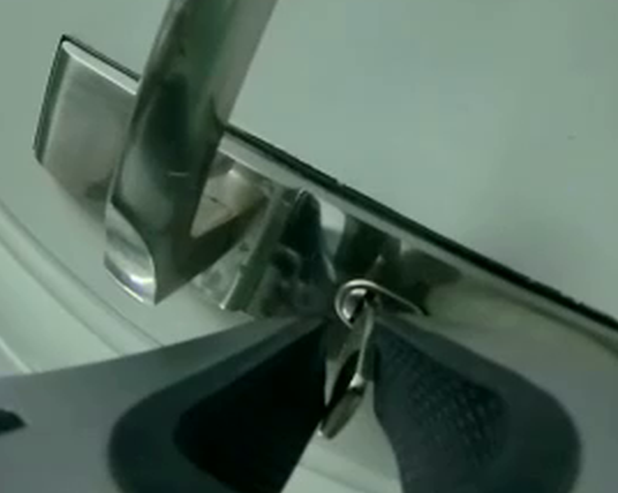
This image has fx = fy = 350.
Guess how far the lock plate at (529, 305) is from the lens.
Estimated at 0.122 metres.

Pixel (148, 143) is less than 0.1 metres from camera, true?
Yes

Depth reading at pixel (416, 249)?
That's 0.123 metres.

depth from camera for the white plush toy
I don't see any white plush toy in this image.

